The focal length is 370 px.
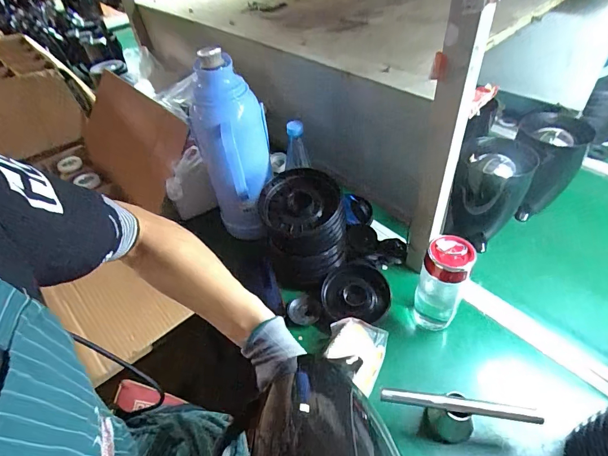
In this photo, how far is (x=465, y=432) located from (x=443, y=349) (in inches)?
5.32

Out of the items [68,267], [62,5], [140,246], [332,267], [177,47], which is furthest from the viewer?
[62,5]

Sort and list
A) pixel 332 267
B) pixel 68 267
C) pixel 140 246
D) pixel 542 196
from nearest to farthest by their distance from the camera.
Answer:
pixel 68 267
pixel 140 246
pixel 332 267
pixel 542 196

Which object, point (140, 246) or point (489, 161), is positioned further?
point (489, 161)

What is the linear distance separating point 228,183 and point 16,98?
76.8cm

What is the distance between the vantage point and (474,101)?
522 millimetres

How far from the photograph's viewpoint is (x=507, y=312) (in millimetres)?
665

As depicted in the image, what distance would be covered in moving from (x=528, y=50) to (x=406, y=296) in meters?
0.682

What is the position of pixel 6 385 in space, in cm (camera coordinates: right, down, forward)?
(-16.7, 8.9, 20.7)

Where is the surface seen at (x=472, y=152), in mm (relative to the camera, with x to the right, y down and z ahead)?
(329, -148, 717)

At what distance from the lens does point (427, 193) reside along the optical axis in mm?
730

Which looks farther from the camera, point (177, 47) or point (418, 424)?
point (177, 47)

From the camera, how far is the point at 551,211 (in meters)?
0.799

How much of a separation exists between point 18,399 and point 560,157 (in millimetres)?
904

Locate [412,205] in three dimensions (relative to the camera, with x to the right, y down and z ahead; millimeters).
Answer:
(227, -48, 770)

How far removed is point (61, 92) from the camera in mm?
988

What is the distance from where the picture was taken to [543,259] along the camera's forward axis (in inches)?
31.11

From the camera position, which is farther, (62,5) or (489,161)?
(62,5)

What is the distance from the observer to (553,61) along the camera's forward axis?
0.905m

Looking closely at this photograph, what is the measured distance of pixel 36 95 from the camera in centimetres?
101.0

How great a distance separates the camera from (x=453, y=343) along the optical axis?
0.623m

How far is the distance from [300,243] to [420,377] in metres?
0.297

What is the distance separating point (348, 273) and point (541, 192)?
1.510ft
